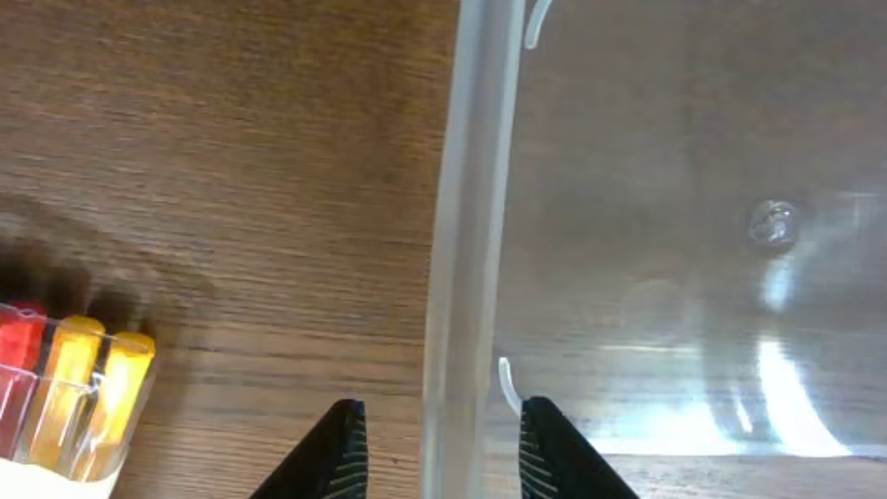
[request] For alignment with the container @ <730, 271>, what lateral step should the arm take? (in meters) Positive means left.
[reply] -0.084
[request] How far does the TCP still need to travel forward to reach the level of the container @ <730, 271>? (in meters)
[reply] 0.078
